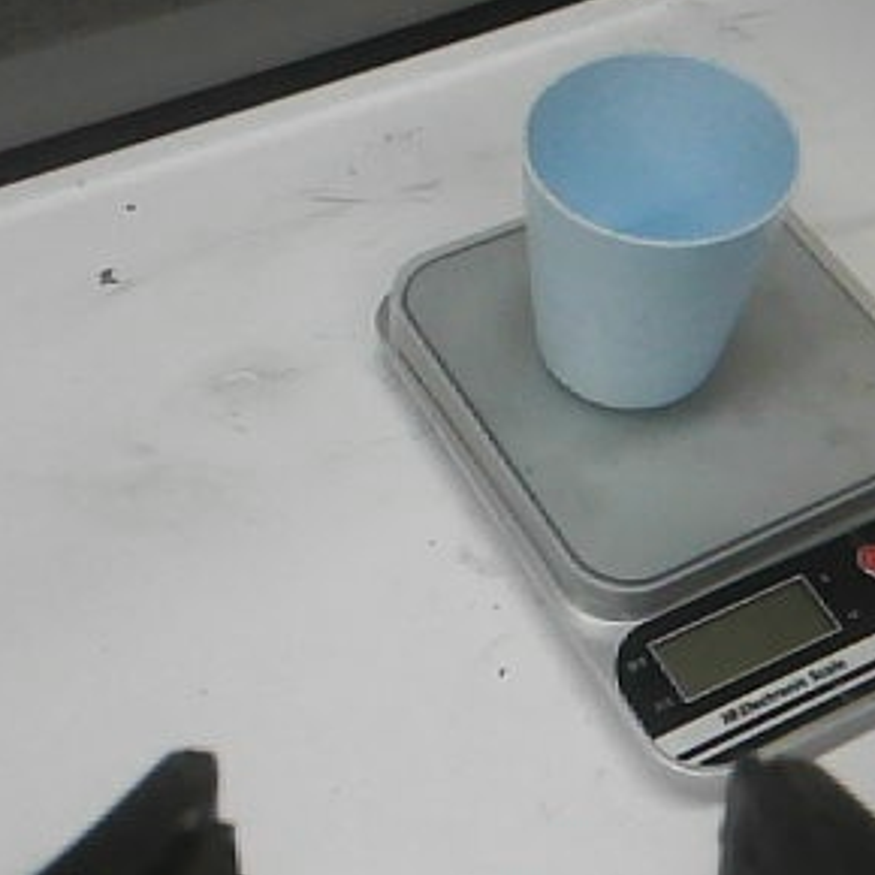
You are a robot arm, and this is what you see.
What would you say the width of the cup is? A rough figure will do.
66 mm
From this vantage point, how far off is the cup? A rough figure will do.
433 mm
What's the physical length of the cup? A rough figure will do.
99 mm
